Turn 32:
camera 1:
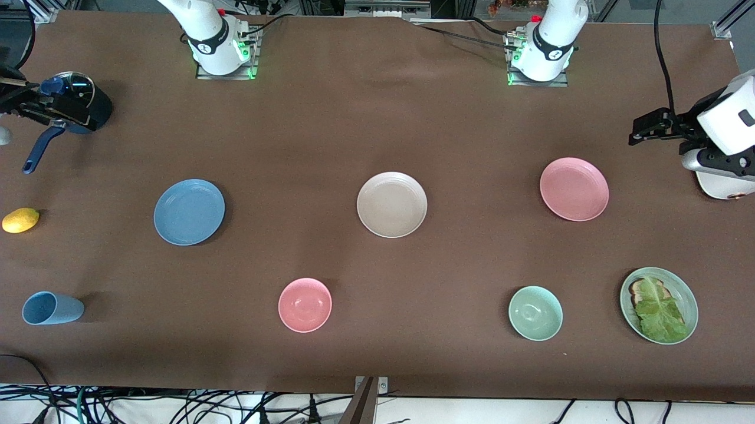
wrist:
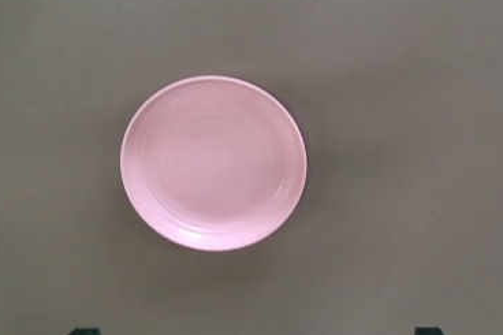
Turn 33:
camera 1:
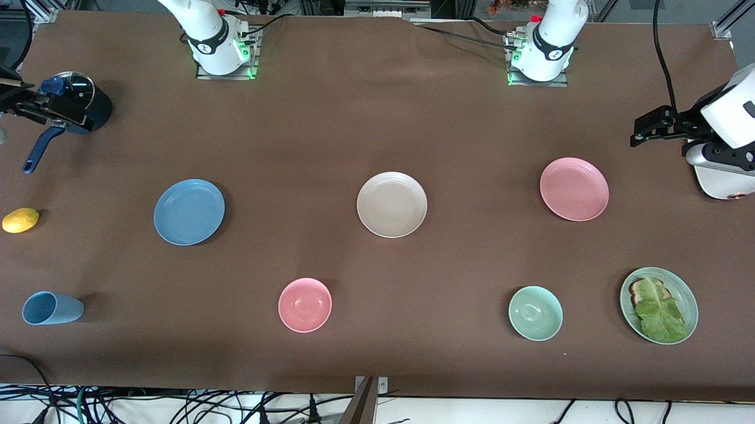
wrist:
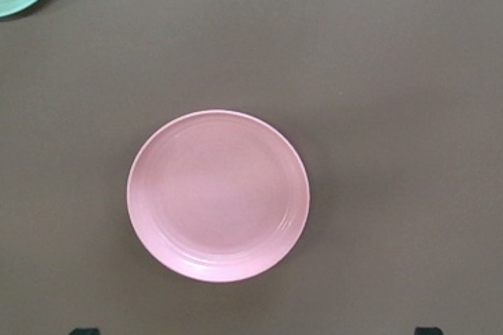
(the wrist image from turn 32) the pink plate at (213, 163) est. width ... 19.9 centimetres
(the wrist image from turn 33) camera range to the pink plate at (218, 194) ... 60.1 centimetres
